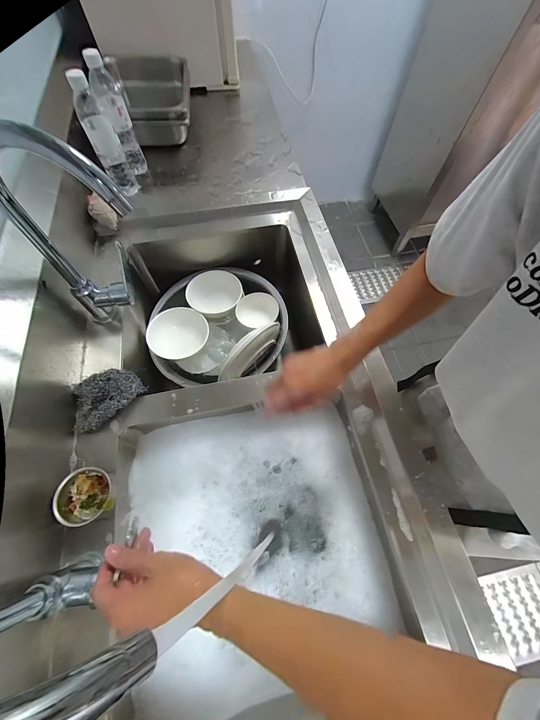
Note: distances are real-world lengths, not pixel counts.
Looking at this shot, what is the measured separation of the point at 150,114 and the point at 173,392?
74.9 centimetres

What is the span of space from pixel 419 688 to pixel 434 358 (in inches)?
19.35

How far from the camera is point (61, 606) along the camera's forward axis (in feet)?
1.005

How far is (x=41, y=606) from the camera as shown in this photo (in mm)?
285

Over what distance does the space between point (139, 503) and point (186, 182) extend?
2.716ft

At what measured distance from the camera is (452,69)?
3.625 ft

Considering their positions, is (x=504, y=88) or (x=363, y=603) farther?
(x=504, y=88)

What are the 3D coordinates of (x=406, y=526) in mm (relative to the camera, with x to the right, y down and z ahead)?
(203, 246, 399)

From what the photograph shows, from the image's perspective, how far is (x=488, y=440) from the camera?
0.250 m

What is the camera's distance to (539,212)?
0.206 metres

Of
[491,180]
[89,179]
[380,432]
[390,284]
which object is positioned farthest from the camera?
[390,284]

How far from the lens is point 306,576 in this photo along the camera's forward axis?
0.443 metres

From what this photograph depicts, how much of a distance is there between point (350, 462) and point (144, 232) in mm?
691

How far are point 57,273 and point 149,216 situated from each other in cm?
30.8

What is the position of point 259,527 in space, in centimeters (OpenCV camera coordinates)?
(-1.8, 29.7, 47.7)

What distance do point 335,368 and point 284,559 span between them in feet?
1.113

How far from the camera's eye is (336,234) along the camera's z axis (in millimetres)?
1734

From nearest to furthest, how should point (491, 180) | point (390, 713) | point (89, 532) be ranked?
1. point (390, 713)
2. point (491, 180)
3. point (89, 532)

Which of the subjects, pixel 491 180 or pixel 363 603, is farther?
pixel 363 603

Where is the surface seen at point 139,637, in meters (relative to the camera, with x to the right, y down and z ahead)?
(-0.077, 0.163, 0.158)

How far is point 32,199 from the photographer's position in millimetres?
670

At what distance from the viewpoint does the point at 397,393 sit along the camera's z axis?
22.48 inches

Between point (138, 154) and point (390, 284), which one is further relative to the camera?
point (390, 284)
